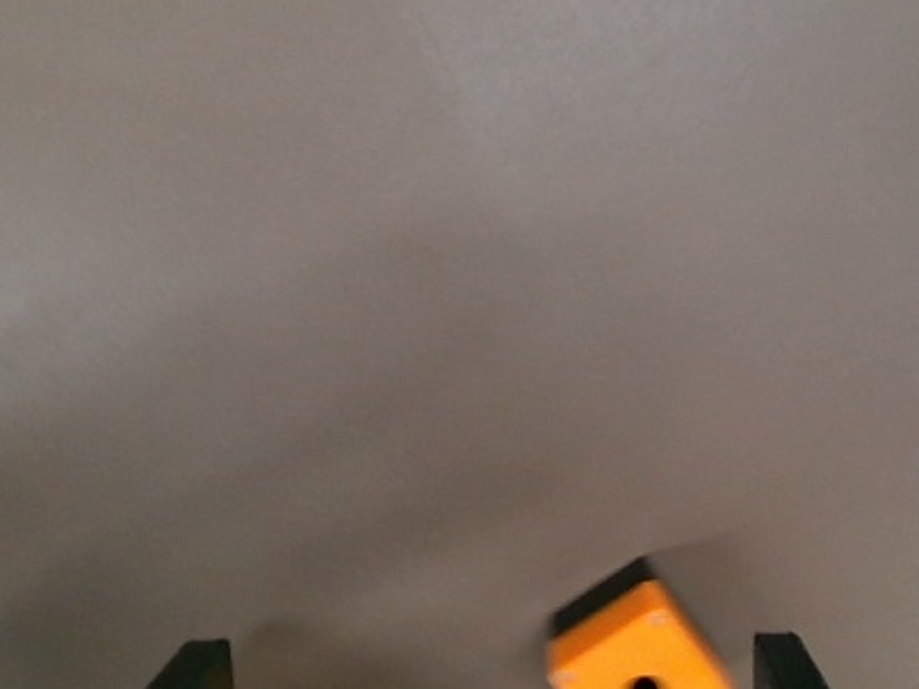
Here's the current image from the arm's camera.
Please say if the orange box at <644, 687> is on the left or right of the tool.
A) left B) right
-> B
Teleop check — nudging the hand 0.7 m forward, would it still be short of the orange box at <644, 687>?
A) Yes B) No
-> B
